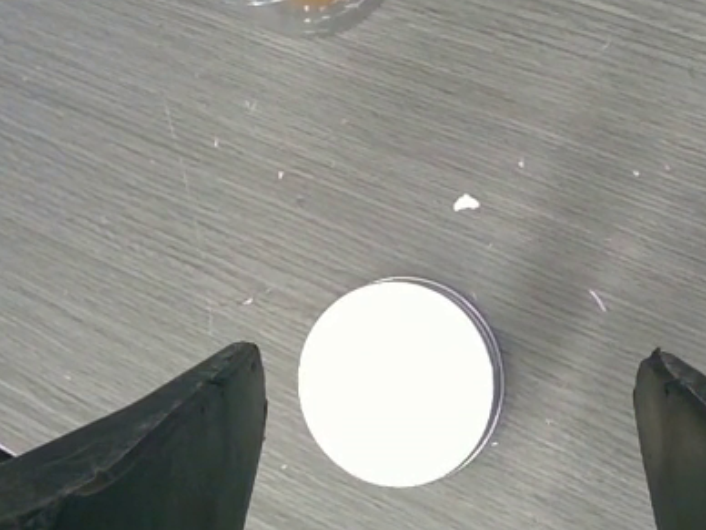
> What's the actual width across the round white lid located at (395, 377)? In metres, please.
0.081 m
